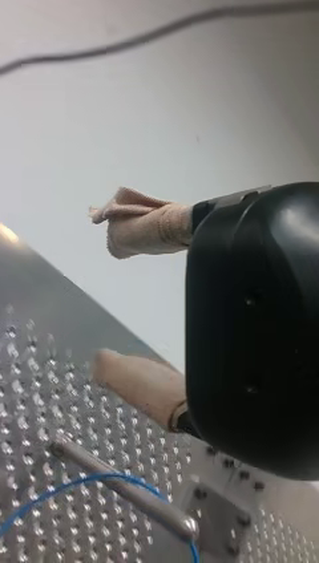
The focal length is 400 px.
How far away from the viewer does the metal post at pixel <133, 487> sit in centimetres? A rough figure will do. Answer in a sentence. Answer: Seen from the camera, the metal post at pixel <133, 487> lies at a depth of 25 centimetres.
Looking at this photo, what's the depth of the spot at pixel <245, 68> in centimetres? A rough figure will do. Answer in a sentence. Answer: In camera coordinates, the spot at pixel <245, 68> has a depth of 151 centimetres.
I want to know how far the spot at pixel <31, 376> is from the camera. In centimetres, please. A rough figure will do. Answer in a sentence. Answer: From the viewpoint of this photo, the spot at pixel <31, 376> is 32 centimetres away.
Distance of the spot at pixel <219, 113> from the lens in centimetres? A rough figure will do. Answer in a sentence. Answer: The distance between the lens and the spot at pixel <219, 113> is 142 centimetres.
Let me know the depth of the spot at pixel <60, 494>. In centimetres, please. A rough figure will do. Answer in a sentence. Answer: Judging by eye, the spot at pixel <60, 494> is 33 centimetres from the camera.
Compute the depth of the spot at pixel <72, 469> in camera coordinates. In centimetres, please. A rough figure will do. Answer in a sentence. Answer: The camera sees the spot at pixel <72, 469> at a depth of 34 centimetres.
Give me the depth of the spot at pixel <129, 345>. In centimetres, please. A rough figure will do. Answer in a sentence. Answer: The distance from the camera to the spot at pixel <129, 345> comes out to 37 centimetres.
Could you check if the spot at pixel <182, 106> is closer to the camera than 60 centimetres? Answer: no
